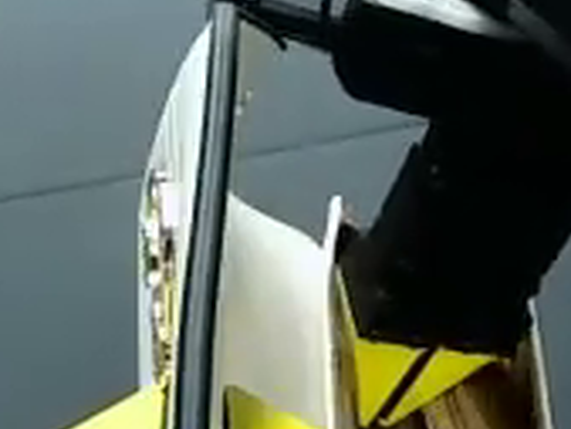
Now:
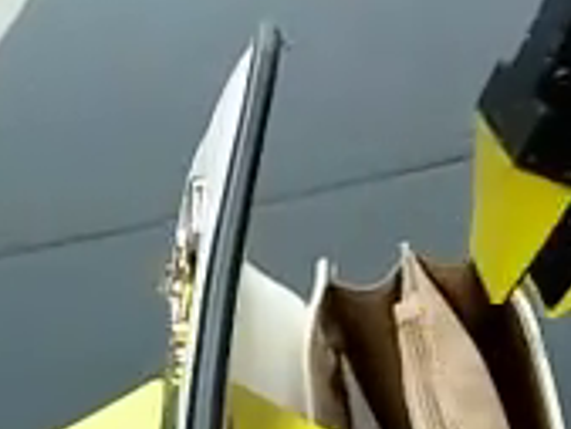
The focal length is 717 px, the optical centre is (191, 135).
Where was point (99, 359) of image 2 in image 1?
[70, 310]
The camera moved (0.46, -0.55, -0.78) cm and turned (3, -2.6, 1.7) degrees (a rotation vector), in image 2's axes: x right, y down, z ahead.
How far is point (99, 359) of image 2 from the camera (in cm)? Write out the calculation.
Same point in image 1: (70, 310)
Lens distortion: too large to triangulate
Depth by eye ≈ 39.5 cm
